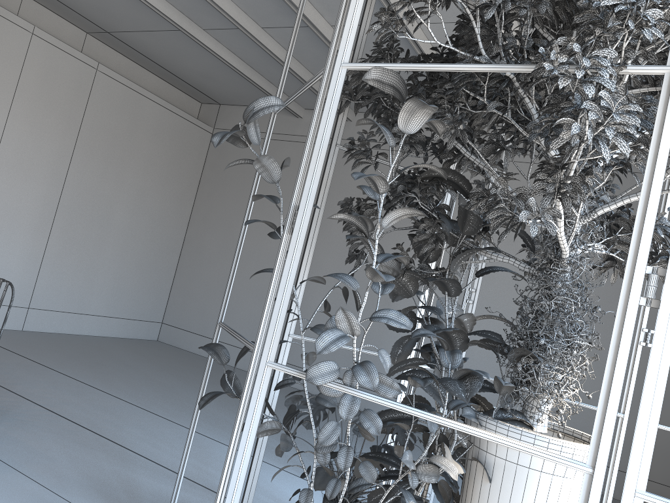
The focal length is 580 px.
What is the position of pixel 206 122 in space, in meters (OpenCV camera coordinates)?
(-2.33, -2.33, 10.50)

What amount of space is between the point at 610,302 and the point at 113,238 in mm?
7023

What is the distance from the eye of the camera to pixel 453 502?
2499 mm

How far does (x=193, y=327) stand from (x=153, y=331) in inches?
30.8

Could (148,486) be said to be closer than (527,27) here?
No

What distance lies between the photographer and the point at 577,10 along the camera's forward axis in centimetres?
253

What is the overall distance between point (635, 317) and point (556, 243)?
1.07 m

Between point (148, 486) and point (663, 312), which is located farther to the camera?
point (148, 486)

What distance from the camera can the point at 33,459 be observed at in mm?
3623

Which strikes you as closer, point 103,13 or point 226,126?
point 103,13

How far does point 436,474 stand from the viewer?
2322 mm

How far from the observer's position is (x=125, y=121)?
8.75 meters

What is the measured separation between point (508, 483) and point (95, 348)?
692 centimetres

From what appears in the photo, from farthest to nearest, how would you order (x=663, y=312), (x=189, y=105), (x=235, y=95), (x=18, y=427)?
(x=189, y=105), (x=235, y=95), (x=18, y=427), (x=663, y=312)

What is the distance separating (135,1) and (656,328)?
23.4ft

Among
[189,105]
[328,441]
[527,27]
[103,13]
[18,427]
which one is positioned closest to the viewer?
[328,441]

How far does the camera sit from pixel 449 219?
2955mm

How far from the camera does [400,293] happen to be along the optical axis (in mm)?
2927

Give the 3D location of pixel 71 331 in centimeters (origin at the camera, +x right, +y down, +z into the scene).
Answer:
(-389, 117, 856)

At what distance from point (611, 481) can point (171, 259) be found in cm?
799

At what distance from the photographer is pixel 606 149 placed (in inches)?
63.9

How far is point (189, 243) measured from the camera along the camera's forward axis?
10153 mm

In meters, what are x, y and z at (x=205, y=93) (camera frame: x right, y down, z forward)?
(-2.22, -2.72, 9.99)
